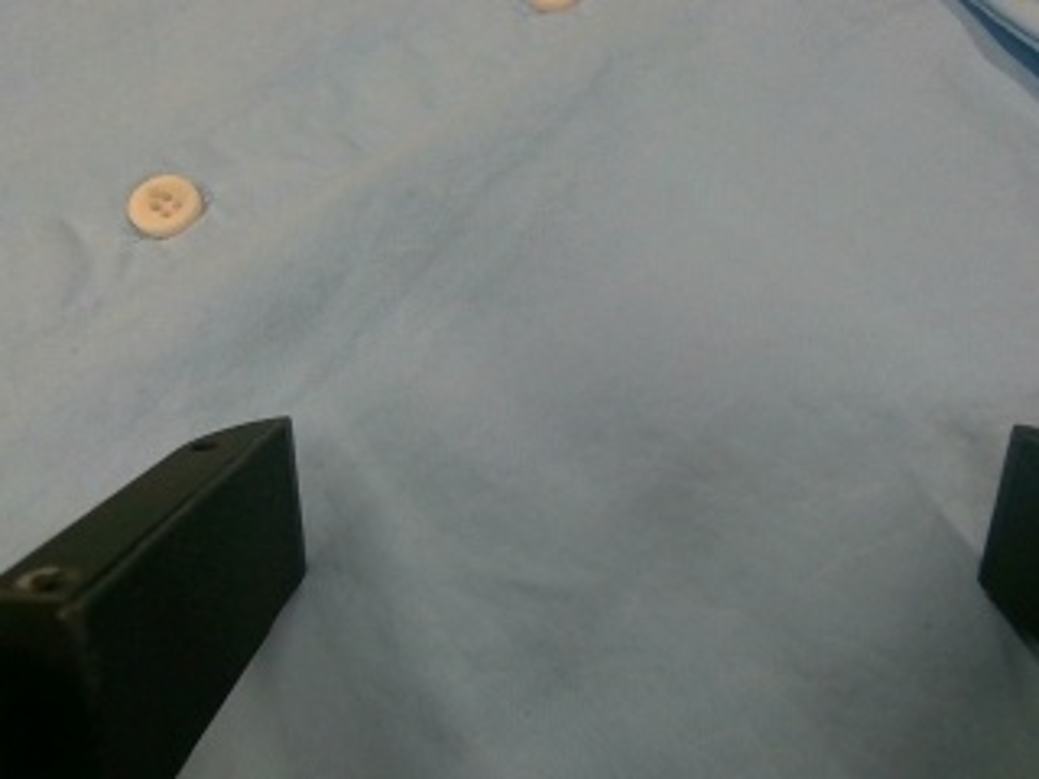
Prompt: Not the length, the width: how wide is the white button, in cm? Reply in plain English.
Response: The breadth of the white button is about 1.3 cm.

